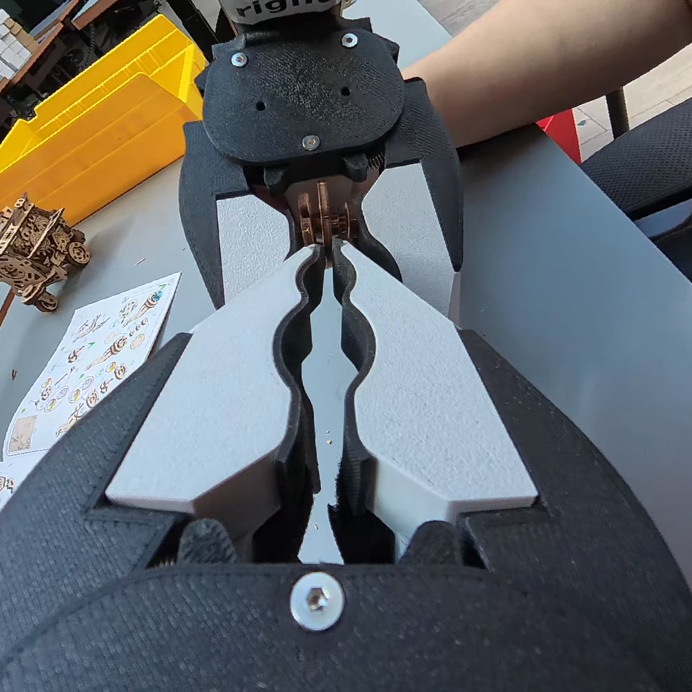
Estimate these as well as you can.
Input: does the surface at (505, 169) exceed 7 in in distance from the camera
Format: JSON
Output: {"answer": true}
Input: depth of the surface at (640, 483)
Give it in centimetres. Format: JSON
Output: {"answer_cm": 17.6}
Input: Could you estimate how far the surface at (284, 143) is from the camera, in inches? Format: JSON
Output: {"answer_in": 5.8}
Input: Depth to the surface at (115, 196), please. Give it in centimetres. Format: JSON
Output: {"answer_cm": 55.0}
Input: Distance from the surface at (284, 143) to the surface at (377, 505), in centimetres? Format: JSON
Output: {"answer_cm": 12.1}
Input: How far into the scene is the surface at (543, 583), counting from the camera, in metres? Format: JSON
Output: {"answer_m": 0.061}
